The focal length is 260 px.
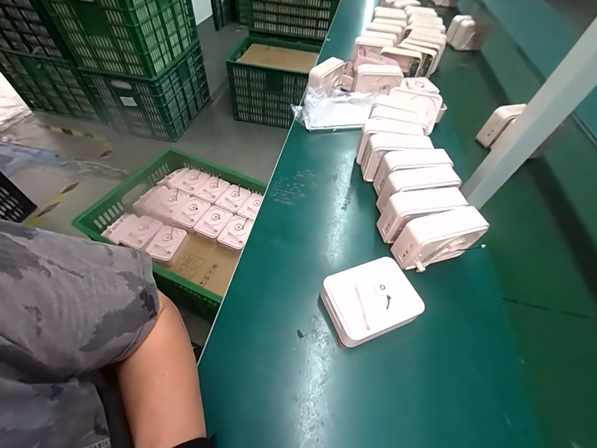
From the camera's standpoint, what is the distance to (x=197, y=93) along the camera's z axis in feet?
6.110

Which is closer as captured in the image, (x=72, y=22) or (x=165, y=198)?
(x=165, y=198)

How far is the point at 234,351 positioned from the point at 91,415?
7.11 inches

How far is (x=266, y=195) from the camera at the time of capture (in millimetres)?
546

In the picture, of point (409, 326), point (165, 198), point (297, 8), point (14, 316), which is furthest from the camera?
point (297, 8)

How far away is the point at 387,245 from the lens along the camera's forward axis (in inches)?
19.15

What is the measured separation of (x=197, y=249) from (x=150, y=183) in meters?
0.396

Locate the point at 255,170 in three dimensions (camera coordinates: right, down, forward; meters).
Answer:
(-0.346, -0.431, 2.117)

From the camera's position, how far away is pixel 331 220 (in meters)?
0.517

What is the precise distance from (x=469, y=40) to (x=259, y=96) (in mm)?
1188

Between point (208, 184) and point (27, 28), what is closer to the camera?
point (208, 184)

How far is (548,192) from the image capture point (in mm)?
741

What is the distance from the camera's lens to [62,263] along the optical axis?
20.8 cm

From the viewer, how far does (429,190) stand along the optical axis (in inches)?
17.52

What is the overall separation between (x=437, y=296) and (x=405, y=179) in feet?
0.677

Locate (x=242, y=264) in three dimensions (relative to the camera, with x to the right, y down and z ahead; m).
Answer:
(-0.096, 0.070, 0.450)

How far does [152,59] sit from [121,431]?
163.0 cm

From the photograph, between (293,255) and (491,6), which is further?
(491,6)

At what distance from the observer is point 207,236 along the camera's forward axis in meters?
0.943

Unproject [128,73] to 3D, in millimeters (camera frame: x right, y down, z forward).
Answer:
(-909, -800, 1408)

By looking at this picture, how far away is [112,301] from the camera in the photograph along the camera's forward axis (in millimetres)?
240

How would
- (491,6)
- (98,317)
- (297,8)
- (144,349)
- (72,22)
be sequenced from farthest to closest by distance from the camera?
(297,8) > (491,6) > (72,22) > (144,349) > (98,317)

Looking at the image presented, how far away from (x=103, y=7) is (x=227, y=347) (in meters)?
1.621
